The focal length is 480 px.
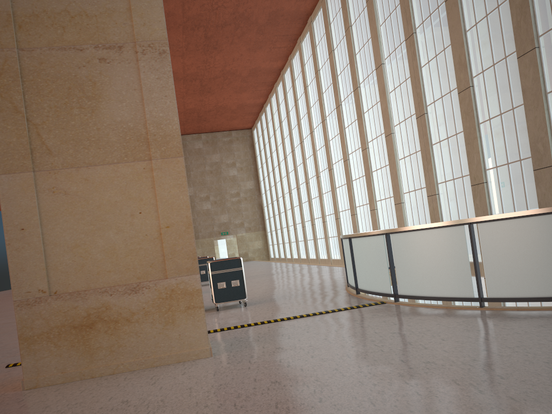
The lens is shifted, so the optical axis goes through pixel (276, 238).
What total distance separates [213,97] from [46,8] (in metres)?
41.6

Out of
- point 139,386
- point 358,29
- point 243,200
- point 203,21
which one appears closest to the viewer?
point 139,386

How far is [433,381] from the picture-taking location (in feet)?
17.7

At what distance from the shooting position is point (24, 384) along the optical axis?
771cm

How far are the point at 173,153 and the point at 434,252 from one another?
5.69 m

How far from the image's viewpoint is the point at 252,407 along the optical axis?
5.37 meters

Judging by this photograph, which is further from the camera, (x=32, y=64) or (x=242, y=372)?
(x=32, y=64)

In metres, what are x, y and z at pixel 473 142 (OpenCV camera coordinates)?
(7.21, -3.51, 17.41)

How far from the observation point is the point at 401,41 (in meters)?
21.8

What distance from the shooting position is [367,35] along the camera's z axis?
993 inches

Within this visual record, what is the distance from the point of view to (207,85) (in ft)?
147

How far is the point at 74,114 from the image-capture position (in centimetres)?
806

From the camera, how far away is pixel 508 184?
16.1 metres

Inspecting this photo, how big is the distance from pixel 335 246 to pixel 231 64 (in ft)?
59.3

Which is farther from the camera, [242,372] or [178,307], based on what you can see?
[178,307]

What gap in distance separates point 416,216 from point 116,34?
17408 mm

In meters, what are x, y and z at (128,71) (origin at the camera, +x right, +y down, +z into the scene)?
(-2.56, -2.88, 8.25)

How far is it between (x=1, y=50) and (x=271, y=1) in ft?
86.7

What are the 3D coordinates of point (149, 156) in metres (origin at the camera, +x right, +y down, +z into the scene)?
(-2.20, -1.42, 8.26)

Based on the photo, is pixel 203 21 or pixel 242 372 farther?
pixel 203 21

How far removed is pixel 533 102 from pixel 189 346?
12566 millimetres

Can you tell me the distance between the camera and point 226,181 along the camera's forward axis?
62.6 meters

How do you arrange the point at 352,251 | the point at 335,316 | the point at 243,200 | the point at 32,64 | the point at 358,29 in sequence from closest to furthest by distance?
the point at 32,64 → the point at 335,316 → the point at 352,251 → the point at 358,29 → the point at 243,200
